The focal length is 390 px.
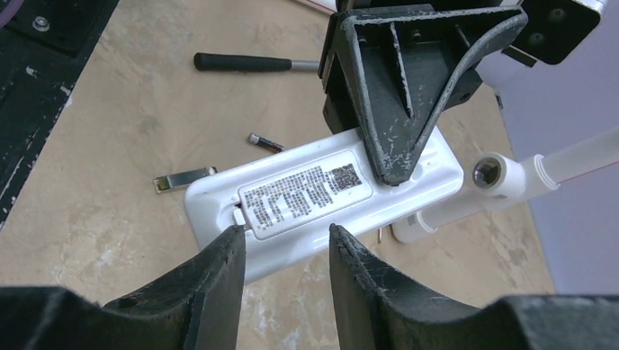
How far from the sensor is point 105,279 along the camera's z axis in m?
0.29

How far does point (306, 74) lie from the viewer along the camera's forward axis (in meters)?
0.52

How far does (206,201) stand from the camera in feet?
0.52

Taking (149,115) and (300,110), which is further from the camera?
(300,110)

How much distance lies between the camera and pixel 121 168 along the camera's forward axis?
0.33 m

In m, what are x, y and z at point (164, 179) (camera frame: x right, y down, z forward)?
(-0.129, 0.004, 0.339)

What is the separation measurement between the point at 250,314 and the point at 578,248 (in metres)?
0.57

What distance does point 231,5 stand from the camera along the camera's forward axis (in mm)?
504

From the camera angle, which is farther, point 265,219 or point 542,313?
point 265,219

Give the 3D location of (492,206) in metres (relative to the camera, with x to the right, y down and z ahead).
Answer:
(0.169, 0.029, 0.368)

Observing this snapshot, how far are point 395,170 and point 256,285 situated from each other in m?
0.22

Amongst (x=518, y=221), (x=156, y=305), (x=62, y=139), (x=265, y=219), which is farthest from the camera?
(x=518, y=221)

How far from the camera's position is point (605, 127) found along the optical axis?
0.66 meters

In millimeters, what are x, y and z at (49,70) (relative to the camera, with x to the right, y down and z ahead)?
(-232, -93, 334)

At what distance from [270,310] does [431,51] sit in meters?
0.25

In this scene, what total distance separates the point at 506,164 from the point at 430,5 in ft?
0.62

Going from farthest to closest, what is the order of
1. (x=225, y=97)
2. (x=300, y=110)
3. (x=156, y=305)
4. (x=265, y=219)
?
(x=300, y=110), (x=225, y=97), (x=265, y=219), (x=156, y=305)

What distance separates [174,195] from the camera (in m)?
0.34

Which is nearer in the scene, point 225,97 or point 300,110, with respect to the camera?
point 225,97

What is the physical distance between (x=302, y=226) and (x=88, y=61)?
31.0 cm

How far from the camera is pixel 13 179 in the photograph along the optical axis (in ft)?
0.92

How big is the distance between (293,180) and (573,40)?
7.55 inches

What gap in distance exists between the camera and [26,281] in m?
0.26
